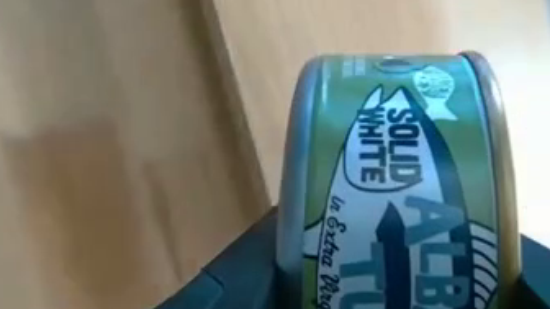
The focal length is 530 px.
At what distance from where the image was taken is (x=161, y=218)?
21.5cm

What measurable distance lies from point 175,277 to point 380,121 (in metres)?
0.158

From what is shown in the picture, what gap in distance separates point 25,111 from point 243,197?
3.51 inches

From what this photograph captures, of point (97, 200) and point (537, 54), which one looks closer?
point (97, 200)

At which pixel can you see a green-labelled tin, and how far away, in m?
[396,234], 0.071 m

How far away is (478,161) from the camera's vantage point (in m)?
0.074

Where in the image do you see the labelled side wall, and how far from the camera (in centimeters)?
(385, 167), 7.4 centimeters

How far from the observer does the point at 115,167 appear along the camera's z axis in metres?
0.209

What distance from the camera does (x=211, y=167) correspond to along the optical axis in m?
0.226

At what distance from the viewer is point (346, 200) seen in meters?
0.074

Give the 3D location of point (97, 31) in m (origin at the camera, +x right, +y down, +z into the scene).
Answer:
(-0.067, -0.047, 0.209)

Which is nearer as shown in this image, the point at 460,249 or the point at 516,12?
the point at 460,249

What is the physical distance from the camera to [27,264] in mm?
193

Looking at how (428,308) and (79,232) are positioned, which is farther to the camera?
(79,232)

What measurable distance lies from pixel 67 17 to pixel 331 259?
0.170 meters

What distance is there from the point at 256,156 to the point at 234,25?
47mm

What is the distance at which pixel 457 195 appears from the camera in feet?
0.236

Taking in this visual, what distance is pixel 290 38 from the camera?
19.7 centimetres

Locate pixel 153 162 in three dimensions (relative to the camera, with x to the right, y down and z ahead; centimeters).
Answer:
(-4.7, 0.3, 21.5)
